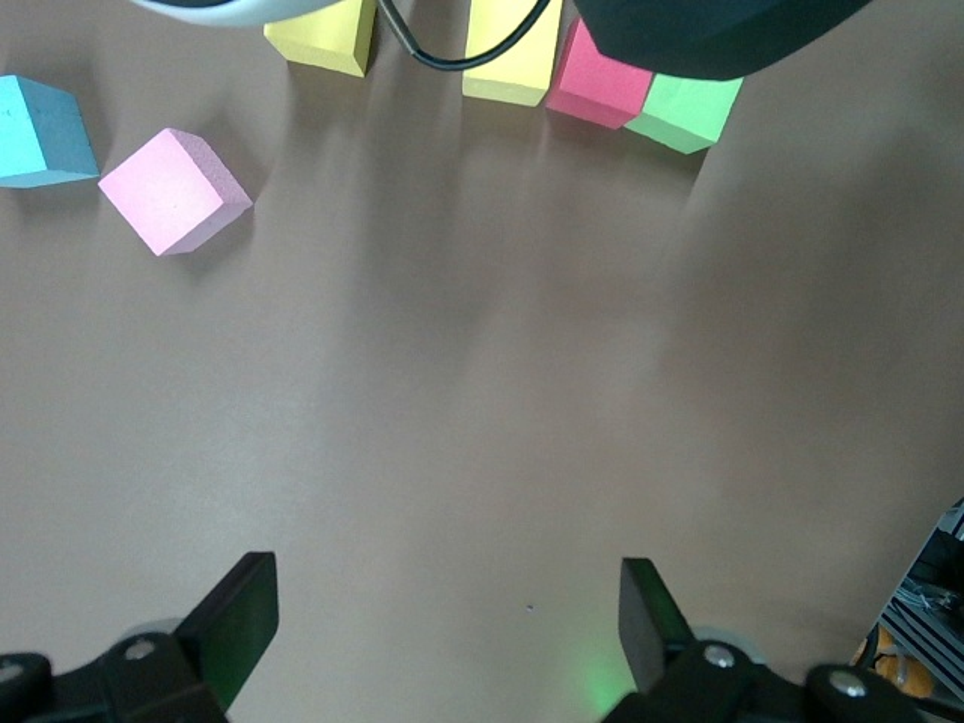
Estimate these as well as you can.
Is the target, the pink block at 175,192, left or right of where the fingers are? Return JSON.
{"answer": "left"}
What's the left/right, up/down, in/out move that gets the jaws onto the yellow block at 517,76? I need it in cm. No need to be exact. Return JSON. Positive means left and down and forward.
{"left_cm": -3, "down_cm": -24, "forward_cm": 25}
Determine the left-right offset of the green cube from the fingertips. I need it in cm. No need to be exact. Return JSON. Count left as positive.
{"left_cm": -15}
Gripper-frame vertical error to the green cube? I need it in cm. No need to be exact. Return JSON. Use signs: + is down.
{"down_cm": -22}
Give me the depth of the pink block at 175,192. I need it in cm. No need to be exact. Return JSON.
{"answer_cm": 40}
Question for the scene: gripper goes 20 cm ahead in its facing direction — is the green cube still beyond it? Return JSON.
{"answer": true}
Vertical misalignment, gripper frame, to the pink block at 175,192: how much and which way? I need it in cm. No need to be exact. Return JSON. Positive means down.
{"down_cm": -16}
